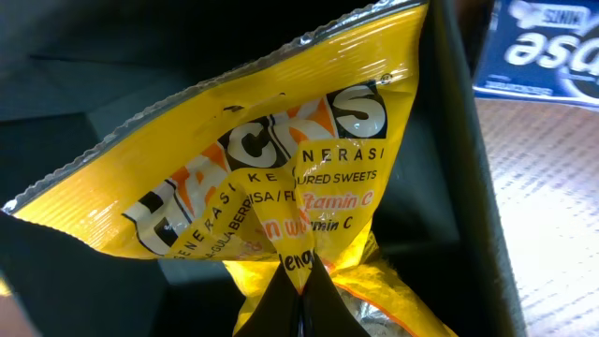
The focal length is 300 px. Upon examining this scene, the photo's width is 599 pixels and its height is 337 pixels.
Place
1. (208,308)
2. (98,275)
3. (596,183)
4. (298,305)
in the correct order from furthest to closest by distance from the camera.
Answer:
(208,308) > (98,275) > (596,183) > (298,305)

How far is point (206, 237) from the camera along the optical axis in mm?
92

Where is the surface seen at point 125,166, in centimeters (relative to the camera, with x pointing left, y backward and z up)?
(5.0, -8.8, 0.0)

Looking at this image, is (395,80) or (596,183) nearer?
(395,80)

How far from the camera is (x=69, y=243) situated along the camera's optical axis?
147 millimetres

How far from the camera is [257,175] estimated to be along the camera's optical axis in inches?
3.47

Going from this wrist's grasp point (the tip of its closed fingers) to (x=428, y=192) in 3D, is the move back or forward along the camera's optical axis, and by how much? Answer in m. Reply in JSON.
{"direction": "forward", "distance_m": 0.056}

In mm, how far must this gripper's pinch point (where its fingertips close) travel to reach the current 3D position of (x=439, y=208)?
92

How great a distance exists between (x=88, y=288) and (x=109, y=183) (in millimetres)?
98

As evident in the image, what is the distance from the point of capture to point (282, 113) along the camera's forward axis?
90 millimetres

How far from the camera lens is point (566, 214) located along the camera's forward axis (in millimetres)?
141

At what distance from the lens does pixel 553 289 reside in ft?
0.499

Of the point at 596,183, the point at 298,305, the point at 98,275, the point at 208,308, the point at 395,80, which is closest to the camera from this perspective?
the point at 298,305

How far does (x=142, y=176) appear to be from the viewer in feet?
0.299

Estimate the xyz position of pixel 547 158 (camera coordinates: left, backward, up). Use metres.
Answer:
(-0.114, -0.136, 0.004)

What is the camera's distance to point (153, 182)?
0.306 feet

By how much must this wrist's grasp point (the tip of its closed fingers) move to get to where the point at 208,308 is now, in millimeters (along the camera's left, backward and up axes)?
(59, -108, -60)

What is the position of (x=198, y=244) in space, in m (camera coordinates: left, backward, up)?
(0.030, -0.093, -0.024)

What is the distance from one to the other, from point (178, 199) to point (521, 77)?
5.04 inches

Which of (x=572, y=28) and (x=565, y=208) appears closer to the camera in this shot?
(x=572, y=28)

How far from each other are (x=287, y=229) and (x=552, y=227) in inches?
5.49

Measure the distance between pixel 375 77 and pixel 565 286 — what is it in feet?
0.505

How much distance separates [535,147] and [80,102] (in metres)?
0.218

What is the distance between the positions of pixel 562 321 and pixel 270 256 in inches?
6.53

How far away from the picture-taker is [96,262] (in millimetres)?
159

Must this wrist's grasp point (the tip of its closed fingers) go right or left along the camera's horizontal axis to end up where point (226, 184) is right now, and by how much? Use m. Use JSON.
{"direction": "left", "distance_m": 0.021}
